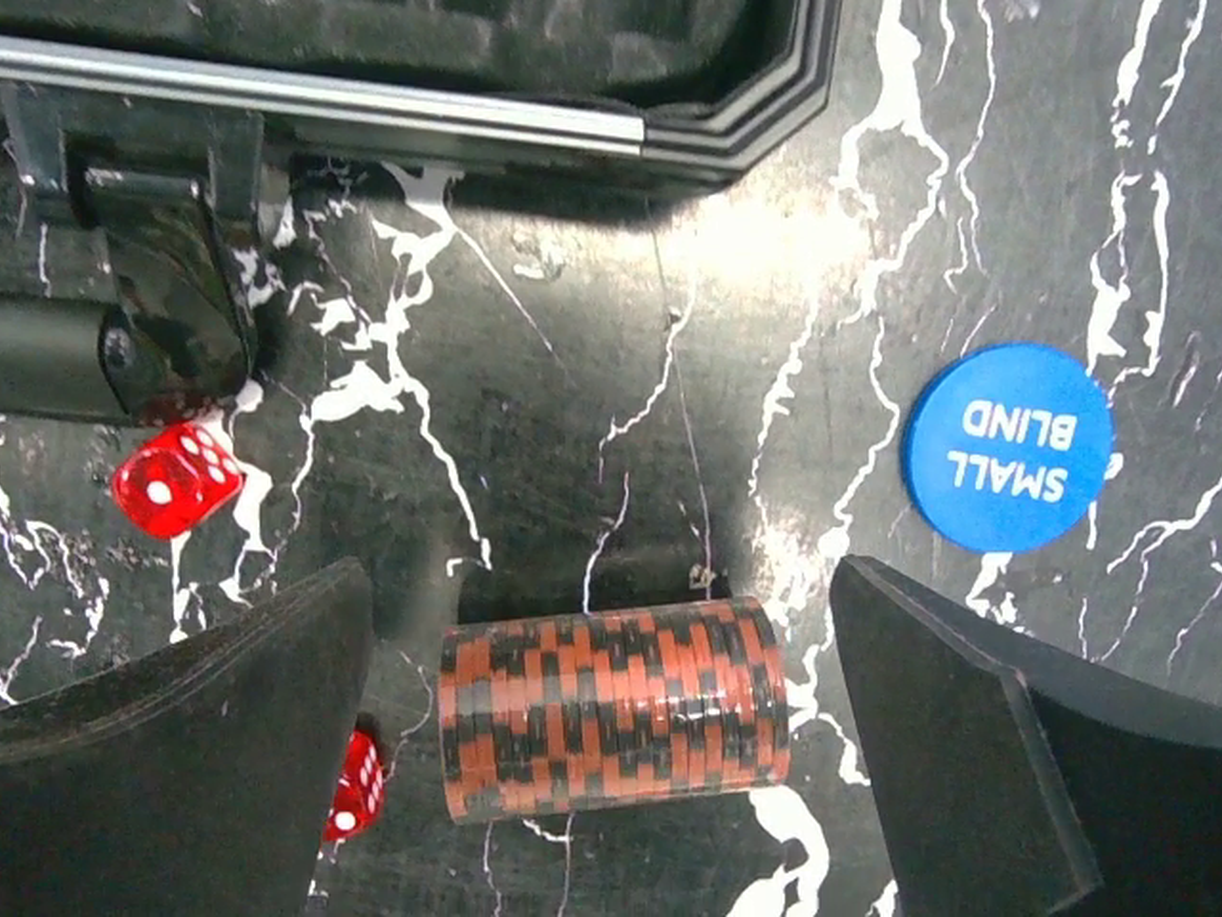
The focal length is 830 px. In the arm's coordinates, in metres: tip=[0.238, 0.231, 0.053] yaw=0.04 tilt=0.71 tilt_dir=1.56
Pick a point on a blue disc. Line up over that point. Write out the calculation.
Blue disc: at (1009, 434)
Going straight down, the gripper lands at: (569, 517)
Error right in the image: about 0.100 m
Error up in the image: about 0.018 m
Image right, in the arm's axes = (cos(yaw), sin(yaw)) = (cos(0.04), sin(0.04)) = (0.999, 0.040)
Image up, in the arm's axes = (-sin(yaw), cos(yaw)) = (-0.040, 0.999)
Move = error right * image right + error up * image up = 0.100 * (0.999, 0.040) + 0.018 * (-0.040, 0.999) = (0.099, 0.022) m
Goal = tip + move = (0.238, 0.231) + (0.099, 0.022) = (0.337, 0.253) m
Length of the move = sqrt(0.099^2 + 0.022^2) = 0.101 m
Lined up already (within 0.02 m)? 0.101 >= 0.02, so no
